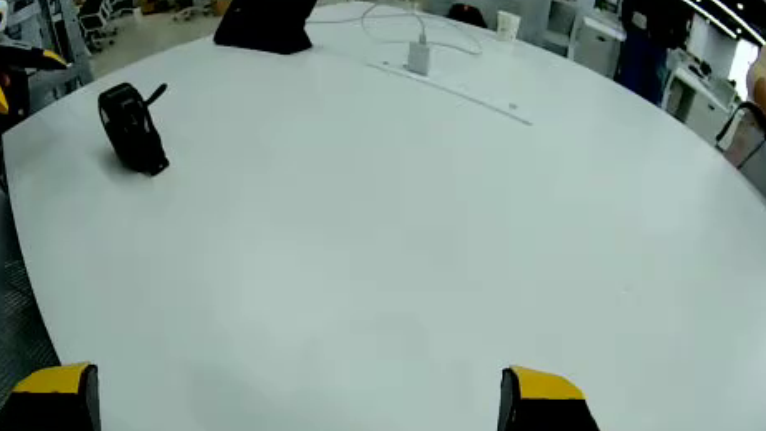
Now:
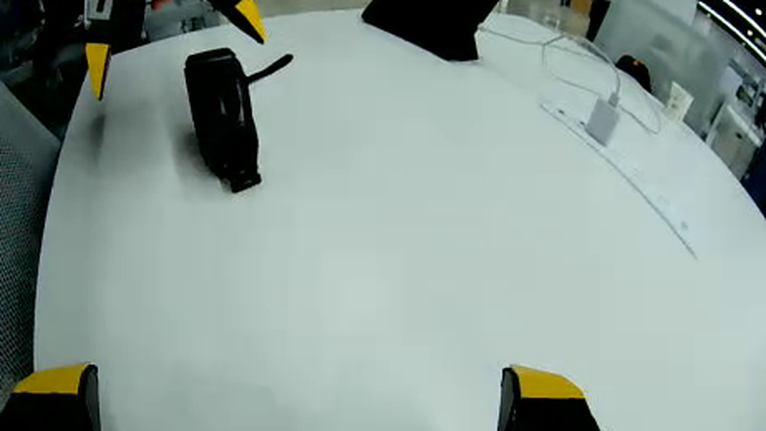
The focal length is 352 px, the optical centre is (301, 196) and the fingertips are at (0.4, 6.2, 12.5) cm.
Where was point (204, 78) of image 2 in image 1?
[113, 108]
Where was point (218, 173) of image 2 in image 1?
[139, 167]
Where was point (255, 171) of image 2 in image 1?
[164, 159]
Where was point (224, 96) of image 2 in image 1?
[134, 113]
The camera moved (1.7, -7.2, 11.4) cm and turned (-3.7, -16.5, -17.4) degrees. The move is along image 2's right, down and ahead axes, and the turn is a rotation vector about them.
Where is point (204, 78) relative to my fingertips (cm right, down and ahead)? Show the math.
In image 1: (113, 108)
Lens distortion: too large to triangulate
Depth by eye: about 25.1 cm
Right of the camera: about -7.4 cm
Down from the camera: about -9.0 cm
Offset = (right, down, depth) - fingertips = (-7.4, -9.0, 25.1) - (0.4, 6.2, 12.5) = (-7.8, -15.2, 12.6) cm
Is that point where the fingertips would close? no
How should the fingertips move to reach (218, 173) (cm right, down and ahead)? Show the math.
In image 1: (139, 167)
Lens distortion: too large to triangulate
Depth by eye: about 27.0 cm
Right of the camera: about -6.5 cm
Down from the camera: about -1.9 cm
Offset = (right, down, depth) - fingertips = (-6.5, -1.9, 27.0) - (0.4, 6.2, 12.5) = (-6.9, -8.1, 14.5) cm
Is that point where the fingertips would close? no
